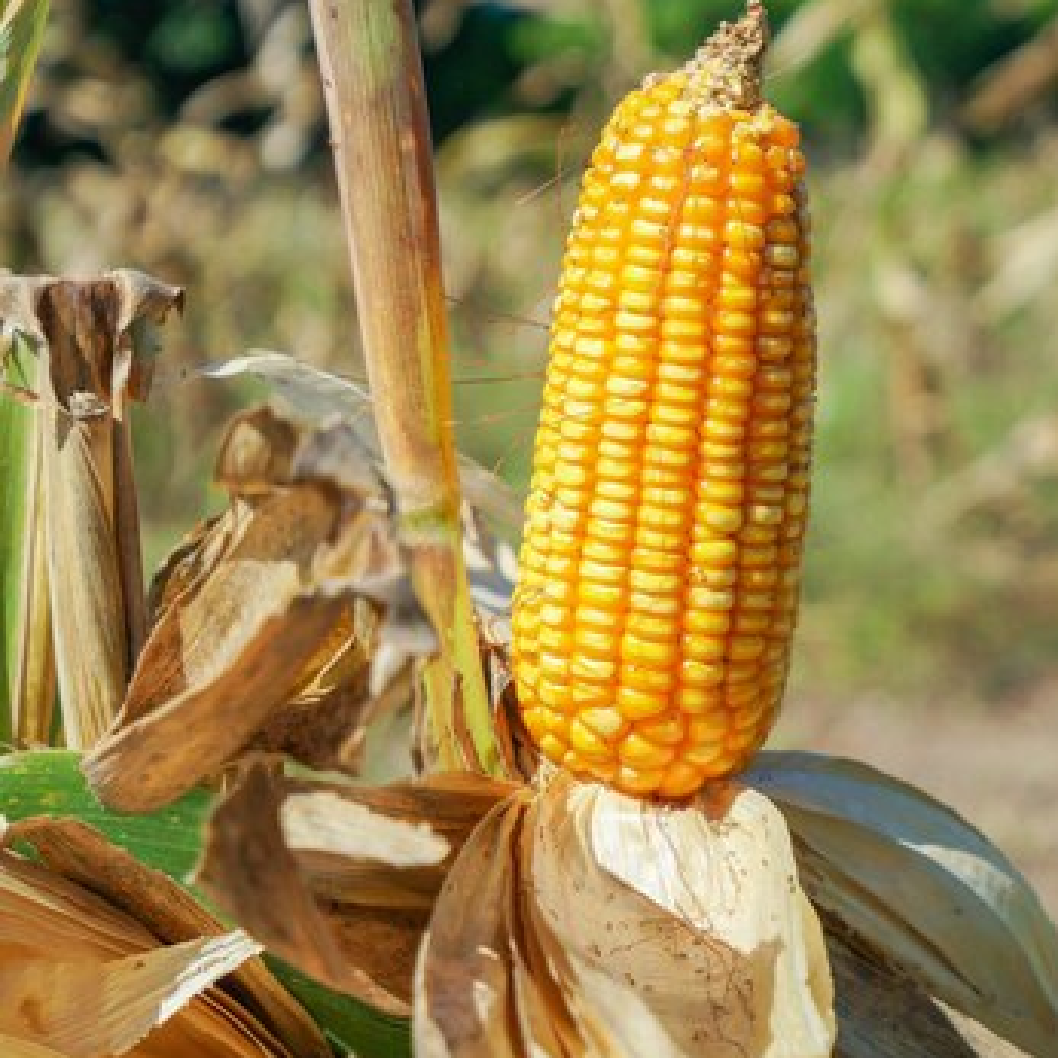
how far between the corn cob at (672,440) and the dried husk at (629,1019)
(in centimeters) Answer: ~13.0 centimeters
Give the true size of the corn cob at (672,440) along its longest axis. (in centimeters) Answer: ~18.0 centimeters
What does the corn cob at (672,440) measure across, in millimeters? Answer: ~59 millimeters
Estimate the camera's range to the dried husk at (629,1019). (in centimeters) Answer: ~58.1 centimeters
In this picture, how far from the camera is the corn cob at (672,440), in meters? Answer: ~0.639 meters
